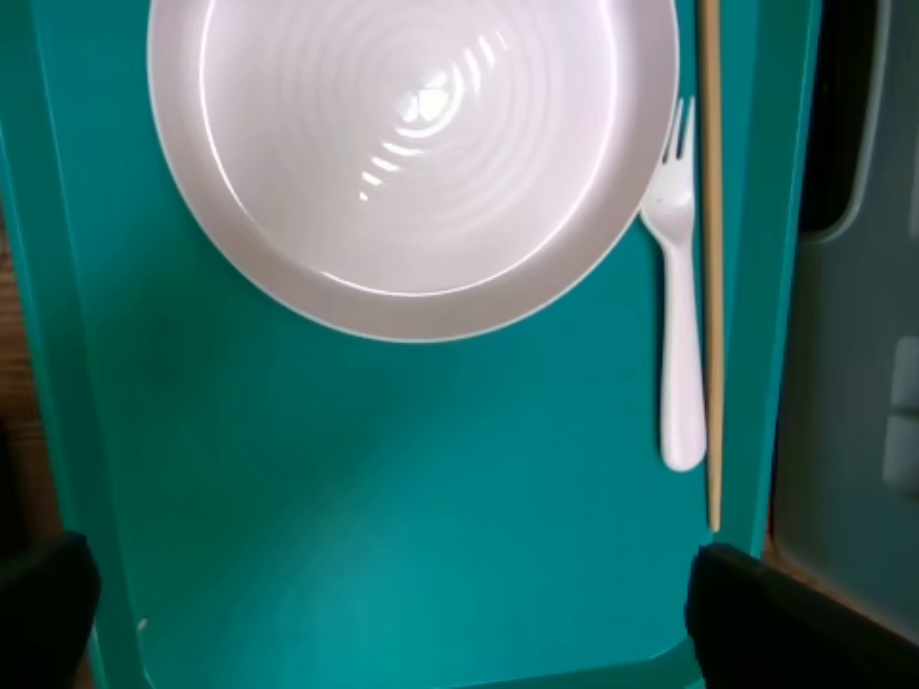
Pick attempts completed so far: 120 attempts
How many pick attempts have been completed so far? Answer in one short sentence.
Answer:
So far, 120 attempts have been completed.
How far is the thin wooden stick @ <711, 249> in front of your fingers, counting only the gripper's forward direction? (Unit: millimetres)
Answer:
181 mm.
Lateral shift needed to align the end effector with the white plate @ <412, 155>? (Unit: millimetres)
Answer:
Right by 7 mm.
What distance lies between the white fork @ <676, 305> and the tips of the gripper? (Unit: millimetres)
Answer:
209 mm.
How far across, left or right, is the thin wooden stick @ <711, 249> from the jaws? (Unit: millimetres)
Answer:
Right by 133 mm.
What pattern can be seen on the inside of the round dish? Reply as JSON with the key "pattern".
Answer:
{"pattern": "concentric rings"}
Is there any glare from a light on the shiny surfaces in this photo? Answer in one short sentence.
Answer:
Yes, bright reflections show on the glossy dish.
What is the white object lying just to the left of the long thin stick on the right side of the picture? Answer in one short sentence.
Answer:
It is a white fork.
